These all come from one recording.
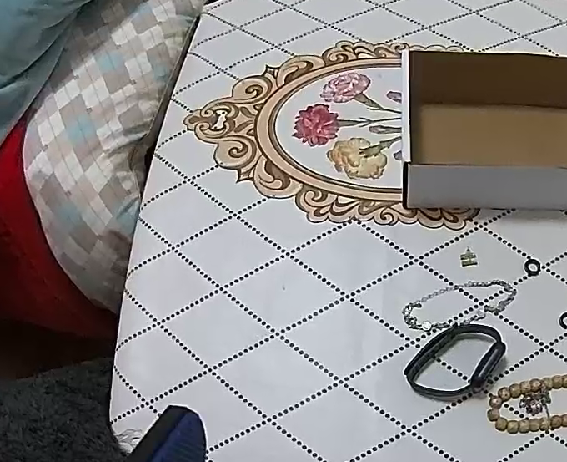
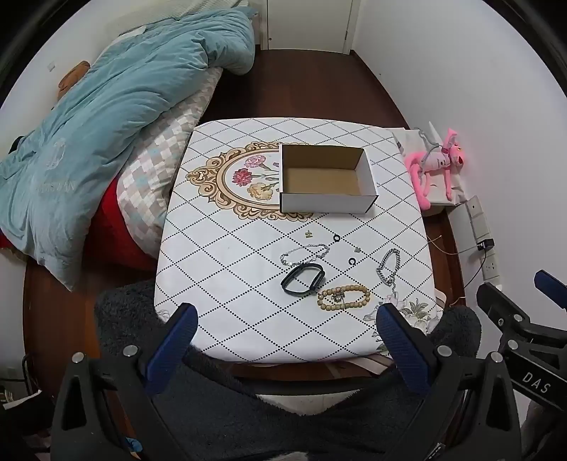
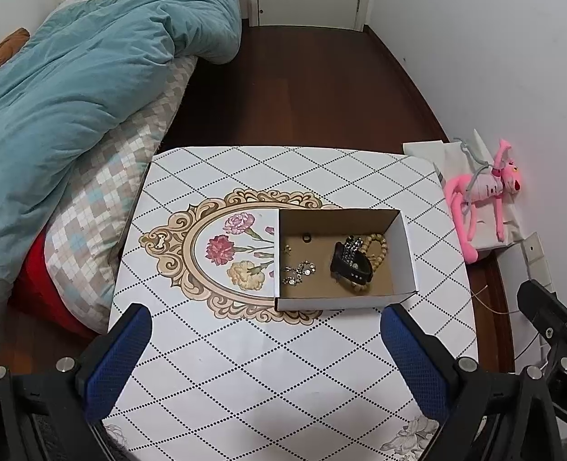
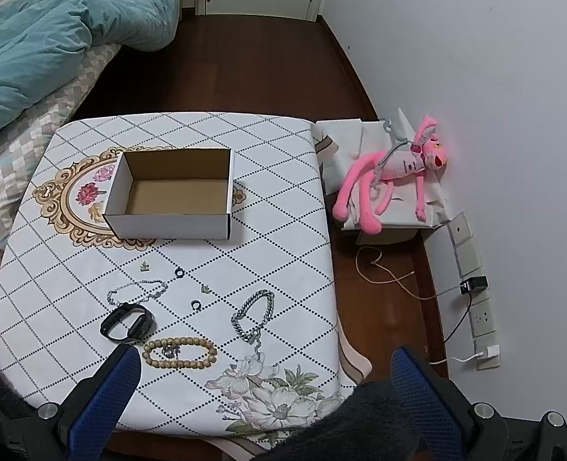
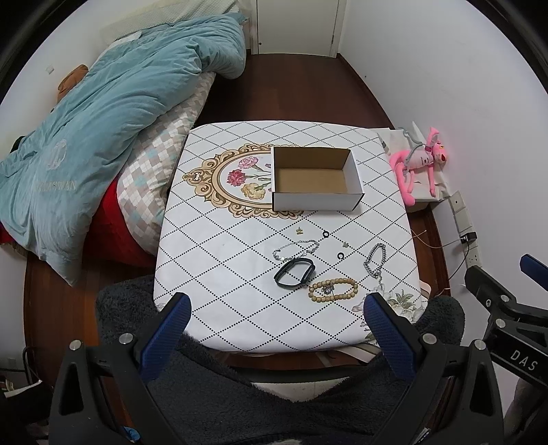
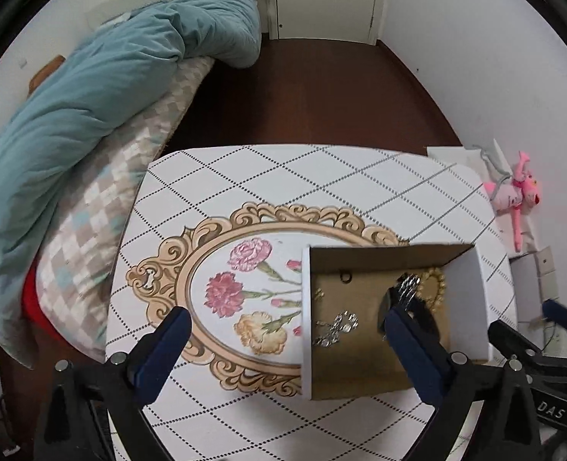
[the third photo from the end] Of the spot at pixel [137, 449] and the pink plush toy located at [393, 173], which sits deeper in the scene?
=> pink plush toy located at [393, 173]
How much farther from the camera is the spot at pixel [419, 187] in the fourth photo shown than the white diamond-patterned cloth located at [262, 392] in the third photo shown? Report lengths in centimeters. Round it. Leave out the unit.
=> 55
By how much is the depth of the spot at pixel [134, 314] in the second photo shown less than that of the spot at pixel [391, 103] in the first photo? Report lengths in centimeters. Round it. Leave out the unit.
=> 17
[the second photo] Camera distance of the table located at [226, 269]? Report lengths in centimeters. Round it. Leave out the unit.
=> 38
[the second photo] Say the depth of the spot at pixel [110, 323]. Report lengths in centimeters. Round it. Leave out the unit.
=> 27
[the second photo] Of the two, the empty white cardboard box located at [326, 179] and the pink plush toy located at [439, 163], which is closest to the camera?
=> empty white cardboard box
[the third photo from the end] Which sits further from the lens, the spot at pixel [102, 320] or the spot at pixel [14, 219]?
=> spot at pixel [14, 219]
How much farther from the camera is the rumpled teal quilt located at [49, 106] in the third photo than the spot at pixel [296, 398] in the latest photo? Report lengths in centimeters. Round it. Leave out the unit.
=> 13
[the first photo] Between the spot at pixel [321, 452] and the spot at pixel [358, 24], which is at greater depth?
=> spot at pixel [358, 24]
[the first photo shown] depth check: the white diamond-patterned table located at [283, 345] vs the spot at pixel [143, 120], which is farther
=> spot at pixel [143, 120]
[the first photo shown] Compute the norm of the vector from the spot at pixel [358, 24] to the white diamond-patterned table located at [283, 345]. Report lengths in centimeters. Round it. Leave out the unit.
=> 35
